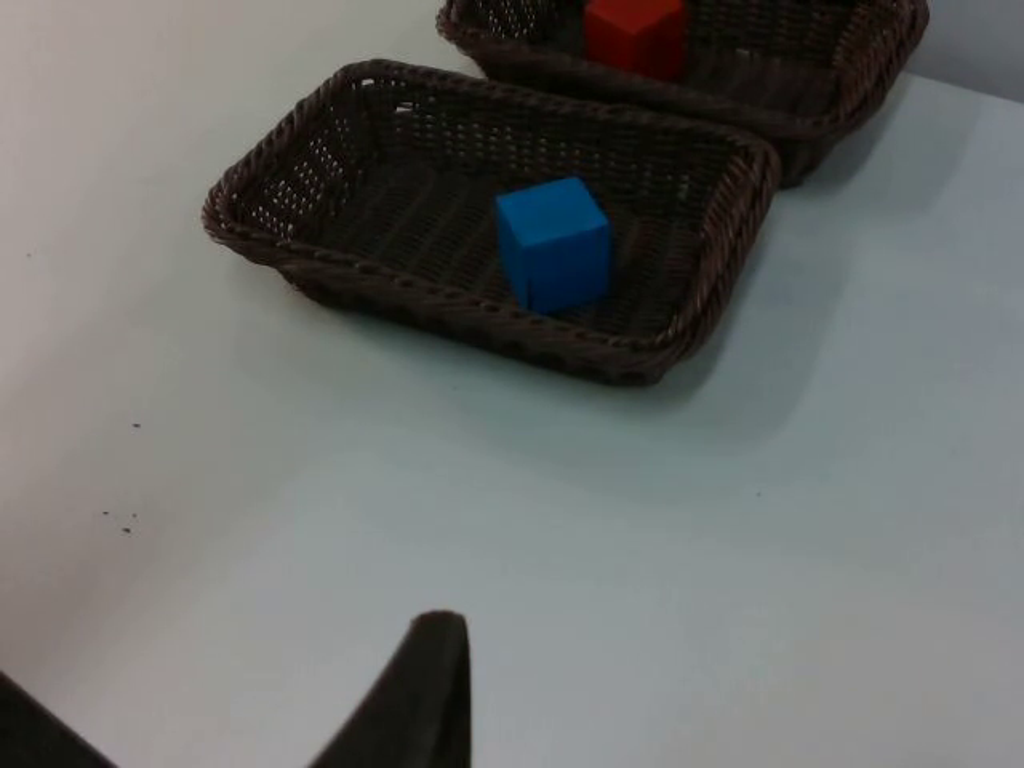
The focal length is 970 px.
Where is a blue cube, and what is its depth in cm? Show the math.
Position in the image: (552, 244)
Edges: (541, 184), (572, 308)
Span in the image = sqrt((572 - 541)**2 + (308 - 184)**2) = 128 px
Actual span ~ 7.0 cm
Depth = focal length * actual span / span in the image = 970 * 7.0 / 128 = 53.0 cm
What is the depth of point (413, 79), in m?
0.63
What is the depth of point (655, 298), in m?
0.55
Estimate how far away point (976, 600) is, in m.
0.43
